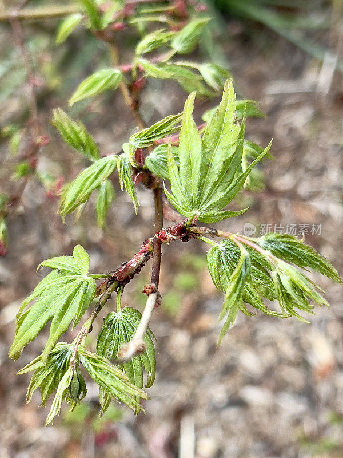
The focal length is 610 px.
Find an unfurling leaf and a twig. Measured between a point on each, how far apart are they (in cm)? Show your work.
Unfurling leaf: pixel (209, 163), depth ≈ 15.4 cm
Twig: pixel (149, 289), depth ≈ 15.3 cm
Offset across the image ≈ 3.5 cm
Depth offset = 15.4 - 15.3 = 0.1 cm
Total distance = √(offset across the image² + depth offset²) = √(3.5² + 0.1²) = 3.5 cm
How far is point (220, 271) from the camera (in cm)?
15.9
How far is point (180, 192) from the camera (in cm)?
15.6
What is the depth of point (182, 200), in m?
0.156
